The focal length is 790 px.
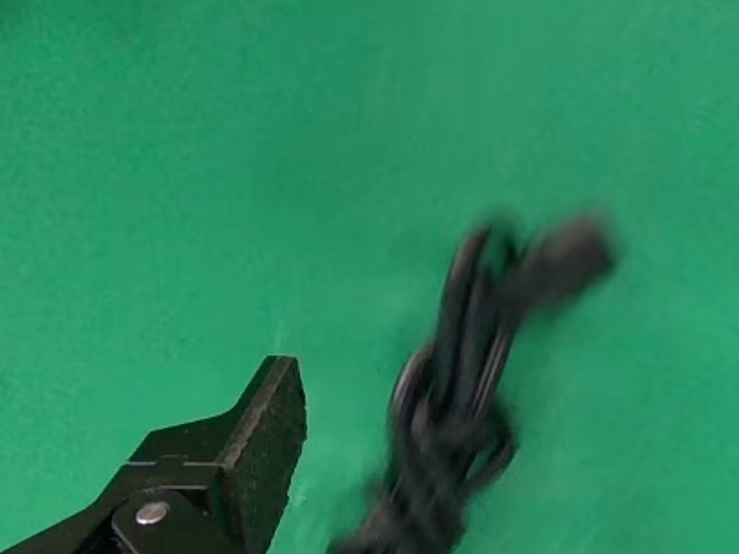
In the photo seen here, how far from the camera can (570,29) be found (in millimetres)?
234

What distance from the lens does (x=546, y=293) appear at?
0.231 m

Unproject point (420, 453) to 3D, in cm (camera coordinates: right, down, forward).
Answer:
(1.5, 5.3, 23.4)

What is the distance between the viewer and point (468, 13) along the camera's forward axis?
23.7 cm

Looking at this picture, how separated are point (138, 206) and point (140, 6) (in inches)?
2.28

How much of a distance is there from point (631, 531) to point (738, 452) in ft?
0.139

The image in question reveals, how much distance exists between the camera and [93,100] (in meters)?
0.252

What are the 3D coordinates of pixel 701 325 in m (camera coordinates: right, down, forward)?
(0.102, 0.015, 0.230)

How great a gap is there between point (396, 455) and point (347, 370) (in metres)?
0.030

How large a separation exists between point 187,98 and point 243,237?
43mm

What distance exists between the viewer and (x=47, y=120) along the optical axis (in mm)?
254

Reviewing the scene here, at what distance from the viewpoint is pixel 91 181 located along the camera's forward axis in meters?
0.252

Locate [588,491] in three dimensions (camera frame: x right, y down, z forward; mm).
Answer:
(68, 67, 235)

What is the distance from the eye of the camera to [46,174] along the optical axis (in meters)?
0.254

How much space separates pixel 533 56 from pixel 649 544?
0.155 m

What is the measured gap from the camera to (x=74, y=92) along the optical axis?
9.95 inches

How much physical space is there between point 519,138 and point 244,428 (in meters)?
0.139

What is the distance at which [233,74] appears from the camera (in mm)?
247
